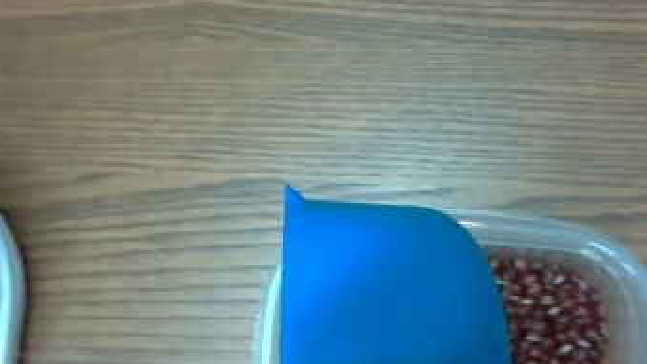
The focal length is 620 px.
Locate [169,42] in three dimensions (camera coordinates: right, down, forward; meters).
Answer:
(-0.089, -0.080, 0.359)

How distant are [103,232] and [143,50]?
108 mm

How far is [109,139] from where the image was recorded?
35.3 centimetres

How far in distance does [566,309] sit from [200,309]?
0.18 meters

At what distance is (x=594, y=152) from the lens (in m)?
0.32

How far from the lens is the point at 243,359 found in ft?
1.06

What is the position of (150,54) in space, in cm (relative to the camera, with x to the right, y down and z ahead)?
(-10.1, -7.4, 35.9)

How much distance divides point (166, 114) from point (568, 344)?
0.24m

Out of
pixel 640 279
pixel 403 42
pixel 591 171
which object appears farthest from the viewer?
pixel 403 42

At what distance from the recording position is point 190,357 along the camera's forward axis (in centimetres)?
32.6

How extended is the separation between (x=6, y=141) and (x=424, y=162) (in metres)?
0.24

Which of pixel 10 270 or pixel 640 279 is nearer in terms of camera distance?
pixel 640 279

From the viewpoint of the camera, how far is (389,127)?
33.6cm

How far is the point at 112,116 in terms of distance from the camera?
1.167 ft

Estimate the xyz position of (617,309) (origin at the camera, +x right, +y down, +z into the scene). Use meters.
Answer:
(0.122, 0.053, 0.256)

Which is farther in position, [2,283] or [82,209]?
[82,209]

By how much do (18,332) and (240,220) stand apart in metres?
0.14

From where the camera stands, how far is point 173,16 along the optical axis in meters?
0.36

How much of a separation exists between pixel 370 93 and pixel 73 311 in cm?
20.6

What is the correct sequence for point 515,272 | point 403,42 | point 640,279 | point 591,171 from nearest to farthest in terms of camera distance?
point 640,279
point 515,272
point 591,171
point 403,42

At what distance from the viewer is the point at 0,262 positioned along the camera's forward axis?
1.061ft

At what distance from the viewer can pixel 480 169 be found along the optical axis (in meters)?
0.33
